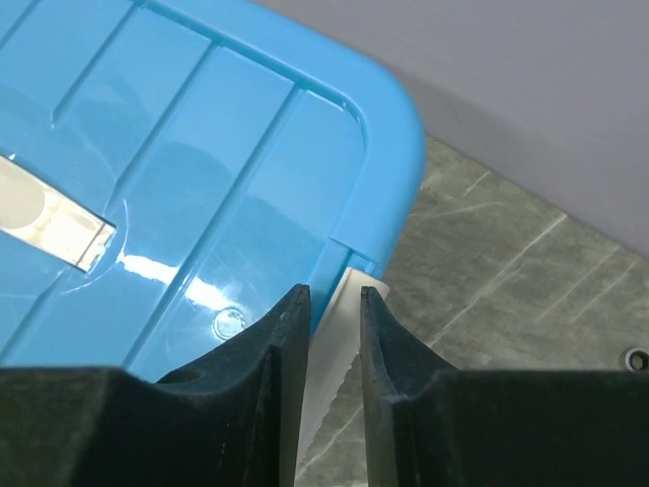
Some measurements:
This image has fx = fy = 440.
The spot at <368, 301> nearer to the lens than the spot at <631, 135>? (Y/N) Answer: Y.
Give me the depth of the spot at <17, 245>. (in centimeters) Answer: 18.0 centimeters.
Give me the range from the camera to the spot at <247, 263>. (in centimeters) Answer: 17.0 centimeters.
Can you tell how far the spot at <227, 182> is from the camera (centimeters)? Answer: 17.9 centimeters.
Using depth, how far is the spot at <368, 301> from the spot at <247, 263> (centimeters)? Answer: 6.2 centimeters.
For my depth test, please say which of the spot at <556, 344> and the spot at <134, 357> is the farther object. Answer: The spot at <556, 344>.
